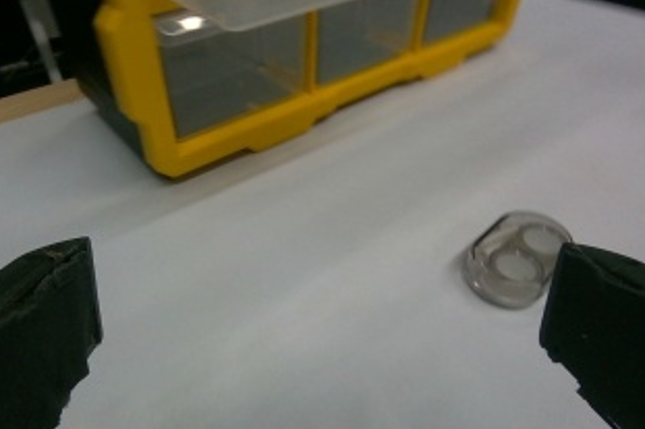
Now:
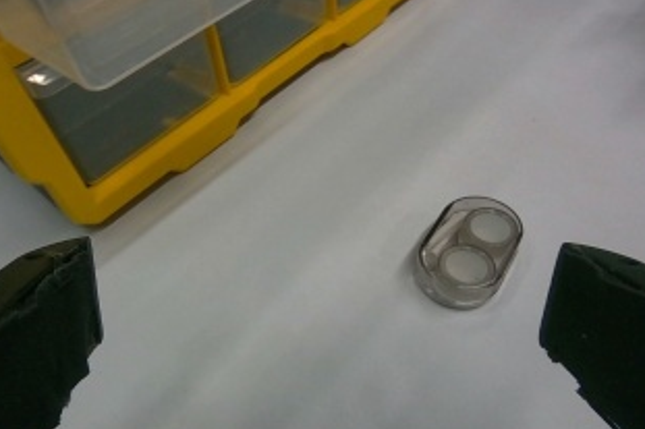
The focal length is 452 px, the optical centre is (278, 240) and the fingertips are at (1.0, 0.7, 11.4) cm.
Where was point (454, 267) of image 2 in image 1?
[504, 268]
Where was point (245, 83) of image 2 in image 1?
[327, 88]
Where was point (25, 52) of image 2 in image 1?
[171, 0]
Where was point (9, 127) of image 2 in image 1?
[132, 64]
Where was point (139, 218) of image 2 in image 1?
[211, 182]
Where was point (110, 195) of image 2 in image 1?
[192, 154]
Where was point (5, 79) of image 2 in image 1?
[143, 22]
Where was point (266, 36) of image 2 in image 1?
[354, 52]
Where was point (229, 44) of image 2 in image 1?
[323, 52]
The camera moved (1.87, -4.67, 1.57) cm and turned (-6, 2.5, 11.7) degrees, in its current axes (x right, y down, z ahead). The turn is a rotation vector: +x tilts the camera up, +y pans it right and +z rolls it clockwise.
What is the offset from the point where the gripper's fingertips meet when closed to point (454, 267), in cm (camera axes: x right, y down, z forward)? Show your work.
Same point in image 1: (504, 268)
Lens distortion: small
With the camera's turn undone = (504, 268) rotated by (6, -2.5, -11.7) degrees = (477, 177)
Shift in y = 177 - 267 = -90 px
Pixels from centre = 177 - 240 = -63 px
Depth = (focal length × move down - pixels from centre × move ahead) / shift = (452 × (-4.67) - (-63) × 1.57) / (-90) = (-2110.84 - (-98.91)) / (-90) = -2011.93 / (-90) = 22.4 cm
Right of the camera = (x - centre x) × depth / focal length = (454 - 278) × 22.4 / 452 = 8.7 cm
Down from the camera = (y - centre y) × depth / focal length = (267 - 240) × 22.4 / 452 = 1.3 cm
Offset = (right, down, depth) - fingertips = (8.7, 1.3, 22.4) - (1.0, 0.7, 11.4) = (7.7, 0.6, 11.0) cm
Would the fingertips close on that exact spot? no
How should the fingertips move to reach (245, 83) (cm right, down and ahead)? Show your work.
Same point in image 1: (327, 88)
Lens distortion: small
With the camera's turn undone = (327, 88) rotated by (6, -2.5, -11.7) degrees = (271, 29)
Shift in y = 29 - 83 = -54 px
Pixels from centre = 29 - 240 = -211 px
Depth = (focal length × move down - pixels from centre × move ahead) / shift = (452 × (-4.67) - (-211) × 1.57) / (-54) = (-2110.84 - (-331.27)) / (-54) = -1779.57 / (-54) = 33.0 cm
Right of the camera = (x - centre x) × depth / focal length = (245 - 278) × 33.0 / 452 = -2.4 cm
Down from the camera = (y - centre y) × depth / focal length = (83 - 240) × 33.0 / 452 = -11.5 cm
Offset = (right, down, depth) - fingertips = (-2.4, -11.5, 33.0) - (1.0, 0.7, 11.4) = (-3.4, -12.2, 21.6) cm
Would the fingertips close on that exact spot? no
